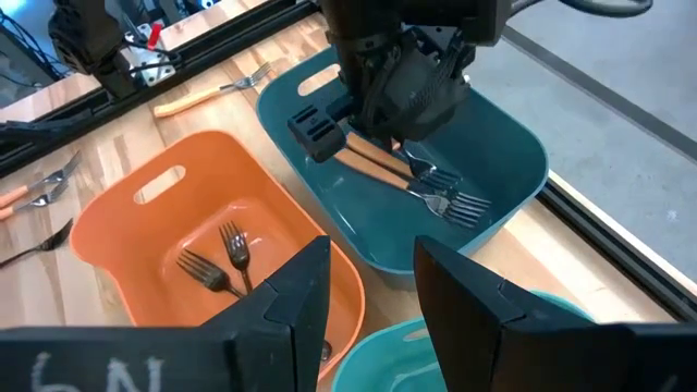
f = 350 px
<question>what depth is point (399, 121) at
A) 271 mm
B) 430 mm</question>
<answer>A</answer>
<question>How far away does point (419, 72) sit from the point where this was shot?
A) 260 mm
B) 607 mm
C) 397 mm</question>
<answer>A</answer>
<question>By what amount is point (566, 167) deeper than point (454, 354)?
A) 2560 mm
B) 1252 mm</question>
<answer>B</answer>
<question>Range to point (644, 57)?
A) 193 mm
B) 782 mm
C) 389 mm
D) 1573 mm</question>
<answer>D</answer>
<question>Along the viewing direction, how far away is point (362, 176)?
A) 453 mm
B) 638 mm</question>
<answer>A</answer>
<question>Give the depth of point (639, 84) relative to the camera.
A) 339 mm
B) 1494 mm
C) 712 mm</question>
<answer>B</answer>
